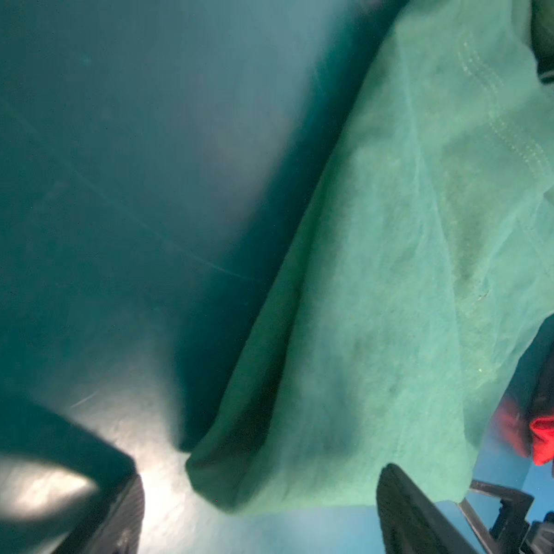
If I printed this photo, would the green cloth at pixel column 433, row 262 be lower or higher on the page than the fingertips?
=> Higher.
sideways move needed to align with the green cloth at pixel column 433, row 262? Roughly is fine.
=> Right by 3 in.
